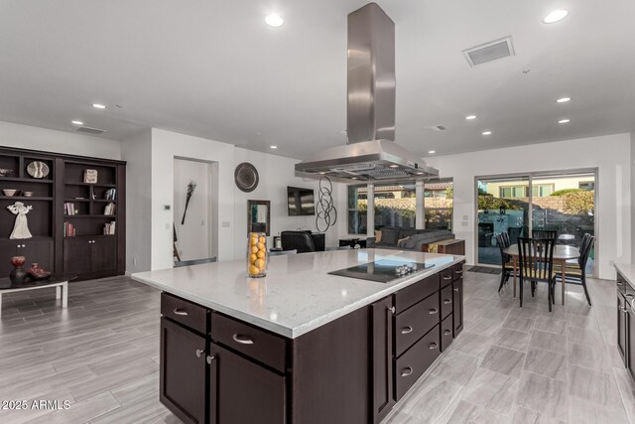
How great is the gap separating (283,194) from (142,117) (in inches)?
156

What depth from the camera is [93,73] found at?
11.0ft

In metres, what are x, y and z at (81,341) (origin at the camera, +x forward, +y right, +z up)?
(2.99, -2.26, -1.24)

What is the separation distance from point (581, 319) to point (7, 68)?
685 cm

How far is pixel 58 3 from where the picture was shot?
2242mm

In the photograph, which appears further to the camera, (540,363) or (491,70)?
(491,70)

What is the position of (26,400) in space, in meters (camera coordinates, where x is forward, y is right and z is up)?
(2.07, -1.93, -1.25)

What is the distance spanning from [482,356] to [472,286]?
282 cm

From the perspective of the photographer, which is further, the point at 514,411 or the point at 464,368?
the point at 464,368

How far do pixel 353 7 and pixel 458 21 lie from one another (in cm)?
85

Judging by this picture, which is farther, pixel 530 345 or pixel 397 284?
pixel 530 345

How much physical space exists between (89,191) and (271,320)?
6.37m

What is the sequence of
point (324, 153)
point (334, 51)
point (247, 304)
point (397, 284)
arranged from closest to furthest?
1. point (247, 304)
2. point (397, 284)
3. point (324, 153)
4. point (334, 51)

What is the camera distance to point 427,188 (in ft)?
27.3

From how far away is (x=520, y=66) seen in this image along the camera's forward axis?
3104 mm

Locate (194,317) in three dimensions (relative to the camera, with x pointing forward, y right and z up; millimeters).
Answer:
(1570, -616, -529)

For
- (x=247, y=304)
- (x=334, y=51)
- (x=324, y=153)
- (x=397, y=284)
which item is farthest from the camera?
(x=334, y=51)

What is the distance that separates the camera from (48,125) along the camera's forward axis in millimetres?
5297

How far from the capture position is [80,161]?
562 cm

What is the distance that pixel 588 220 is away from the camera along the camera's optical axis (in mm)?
6133

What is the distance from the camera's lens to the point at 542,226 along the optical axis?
6.64 metres

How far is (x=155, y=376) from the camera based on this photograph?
2363mm

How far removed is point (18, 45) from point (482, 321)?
5393mm
